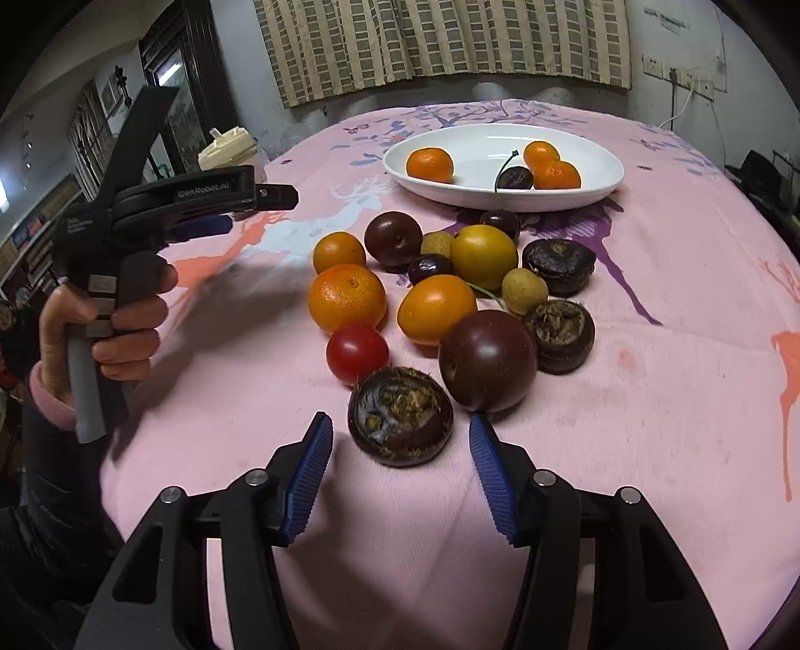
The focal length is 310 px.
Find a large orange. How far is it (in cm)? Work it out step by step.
Position in the image: (345, 294)
Edges: (308, 303), (384, 291)
Span in pixels = sqrt((384 - 308)**2 + (303 - 291)**2) = 77 px
Actual span ~ 4.2 cm
Distance from the camera = focal length * actual span / span in pixels = 310 * 4.2 / 77 = 16.9 cm
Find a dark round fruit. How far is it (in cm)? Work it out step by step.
Position in the image: (398, 411)
Edges: (348, 417), (453, 417)
Span in pixels = 453 - 348 = 105 px
Actual span ~ 4.1 cm
Distance from the camera = focal length * actual span / span in pixels = 310 * 4.1 / 105 = 12.1 cm
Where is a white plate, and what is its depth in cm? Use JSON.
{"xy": [479, 150], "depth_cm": 33.2}
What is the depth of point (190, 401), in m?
0.16
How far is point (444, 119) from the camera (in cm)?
49.0
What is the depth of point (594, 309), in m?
0.15
